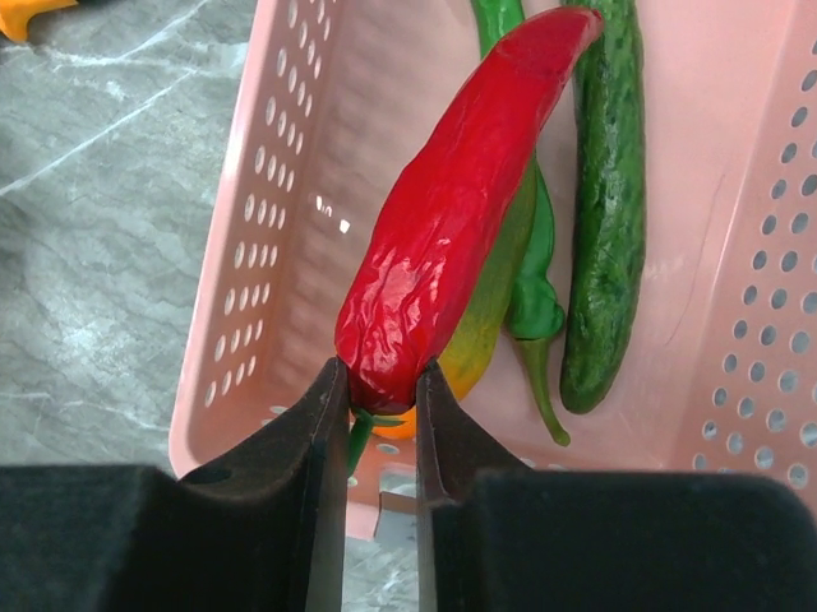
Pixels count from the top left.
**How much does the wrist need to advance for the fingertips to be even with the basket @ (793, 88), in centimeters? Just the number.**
13.7

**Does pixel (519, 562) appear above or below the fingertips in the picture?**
below

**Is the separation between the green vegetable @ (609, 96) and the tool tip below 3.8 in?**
no

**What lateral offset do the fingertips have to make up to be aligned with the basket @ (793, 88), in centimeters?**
16.8 to the right

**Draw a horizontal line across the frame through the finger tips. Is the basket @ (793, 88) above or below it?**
above

